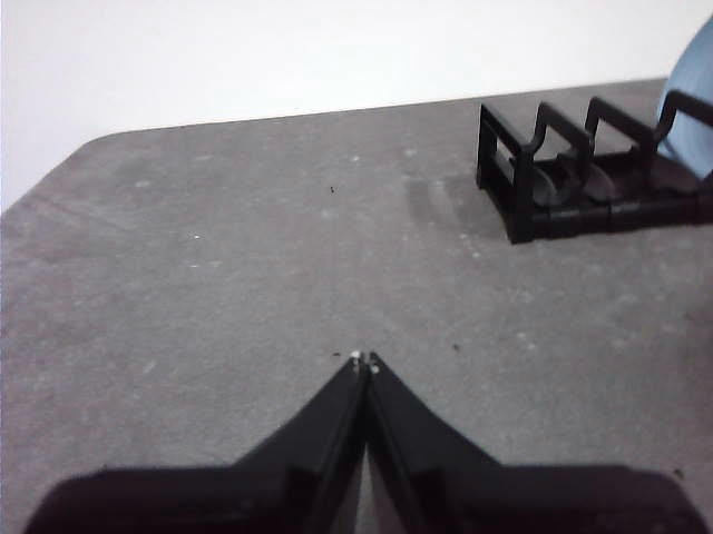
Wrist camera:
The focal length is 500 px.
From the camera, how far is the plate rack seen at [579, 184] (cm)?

About 39.8 cm.

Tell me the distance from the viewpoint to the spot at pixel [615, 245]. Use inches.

About 15.2 in.

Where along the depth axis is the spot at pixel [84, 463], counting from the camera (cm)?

About 25.6 cm.

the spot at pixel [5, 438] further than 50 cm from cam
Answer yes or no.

No.

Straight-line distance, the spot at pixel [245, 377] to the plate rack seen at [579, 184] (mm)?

About 290 mm.

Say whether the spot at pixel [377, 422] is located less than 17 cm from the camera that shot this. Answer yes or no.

Yes.

